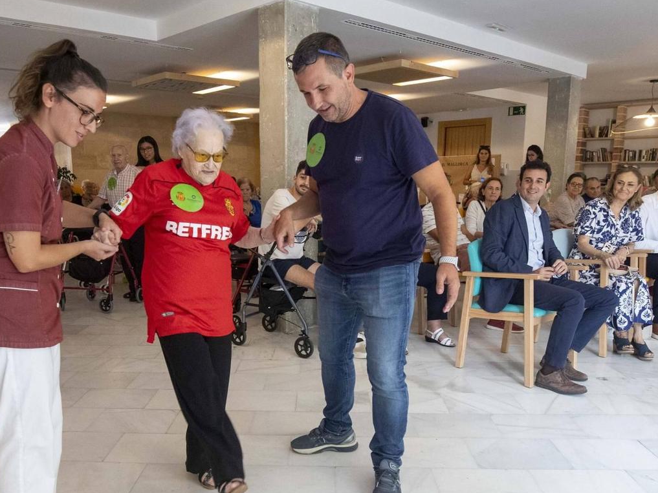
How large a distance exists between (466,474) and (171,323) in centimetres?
145

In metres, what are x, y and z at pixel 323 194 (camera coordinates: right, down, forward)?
(-0.03, -0.19, 2.39)

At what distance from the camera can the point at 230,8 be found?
18.7 ft

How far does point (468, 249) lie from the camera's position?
4241mm

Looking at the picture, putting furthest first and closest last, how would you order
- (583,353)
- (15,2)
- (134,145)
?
(134,145), (15,2), (583,353)

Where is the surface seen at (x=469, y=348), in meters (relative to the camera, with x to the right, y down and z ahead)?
(1.08, 0.81, 4.68)

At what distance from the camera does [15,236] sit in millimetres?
1523

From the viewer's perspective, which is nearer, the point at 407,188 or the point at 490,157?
the point at 407,188

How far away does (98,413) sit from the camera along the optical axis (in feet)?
10.5

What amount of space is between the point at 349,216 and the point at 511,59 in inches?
268

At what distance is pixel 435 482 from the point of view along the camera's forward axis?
249 cm

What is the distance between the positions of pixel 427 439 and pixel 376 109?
164 centimetres

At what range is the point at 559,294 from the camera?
153 inches

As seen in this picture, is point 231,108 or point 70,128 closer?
point 70,128

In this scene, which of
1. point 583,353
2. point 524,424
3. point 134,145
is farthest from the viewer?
point 134,145

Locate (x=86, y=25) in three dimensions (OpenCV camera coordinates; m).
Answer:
(-2.44, -2.18, 6.08)

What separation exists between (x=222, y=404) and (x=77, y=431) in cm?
125

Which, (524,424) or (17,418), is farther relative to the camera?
(524,424)

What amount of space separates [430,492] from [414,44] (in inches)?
240

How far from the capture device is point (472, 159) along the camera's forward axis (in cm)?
1457

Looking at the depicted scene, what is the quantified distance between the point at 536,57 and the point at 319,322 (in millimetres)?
7242

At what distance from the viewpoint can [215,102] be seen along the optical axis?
1217cm

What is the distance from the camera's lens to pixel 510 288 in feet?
13.2
